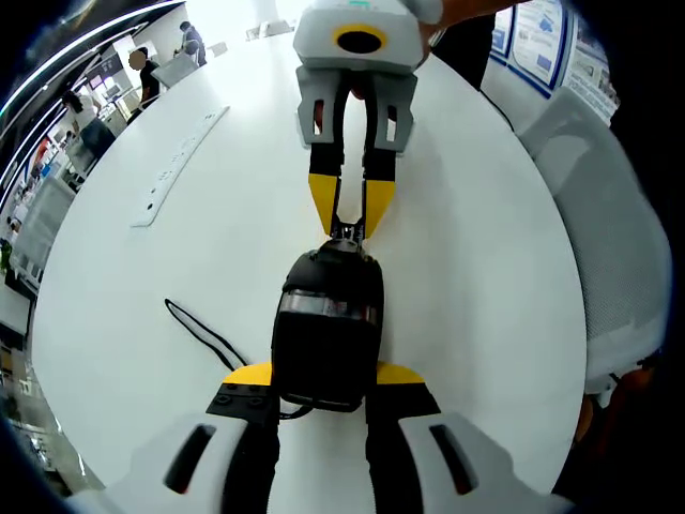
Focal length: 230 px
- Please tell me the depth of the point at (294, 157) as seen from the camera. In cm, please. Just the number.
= 24.1
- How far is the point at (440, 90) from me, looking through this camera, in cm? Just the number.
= 34.1
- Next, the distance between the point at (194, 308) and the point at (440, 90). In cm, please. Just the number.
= 57.0
